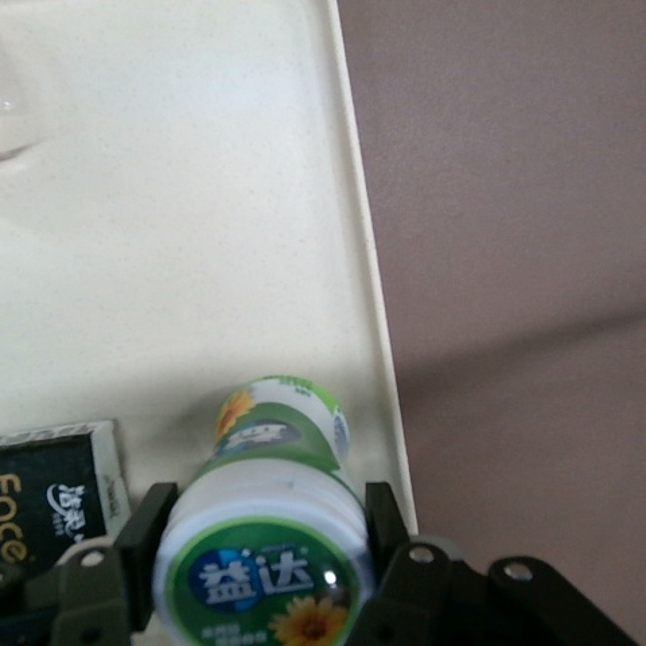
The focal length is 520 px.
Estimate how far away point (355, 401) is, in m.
0.206
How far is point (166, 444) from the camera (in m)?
0.208
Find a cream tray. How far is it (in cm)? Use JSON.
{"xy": [181, 271], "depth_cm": 20.3}
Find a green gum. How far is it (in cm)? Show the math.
Location: (263, 540)
Edge pixels: (171, 510), (362, 510)
Size in the image = 362 - 171 = 191 px
Actual size ≈ 4.7 cm
Depth = focal length × actual size / size in the image = 520 × 4.7 / 191 = 12.8 cm
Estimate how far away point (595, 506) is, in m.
0.212
